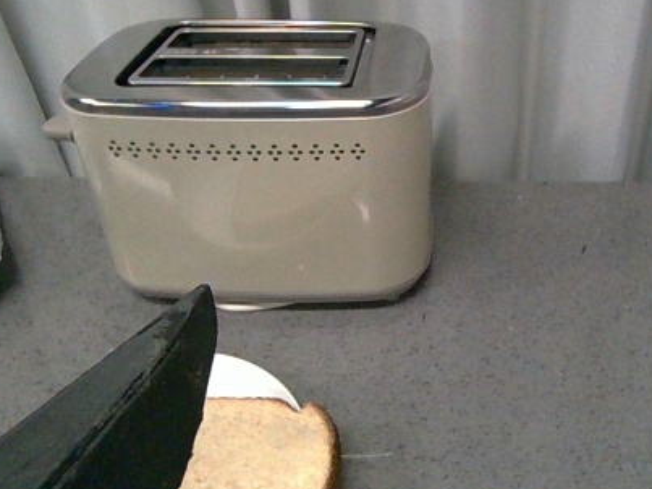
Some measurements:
- In this image, is the toaster at pixel x=258, y=151 narrower than 40 cm?
- yes
- Find the distance between the toaster at pixel x=258, y=151 and the camera.
- 41.7 cm
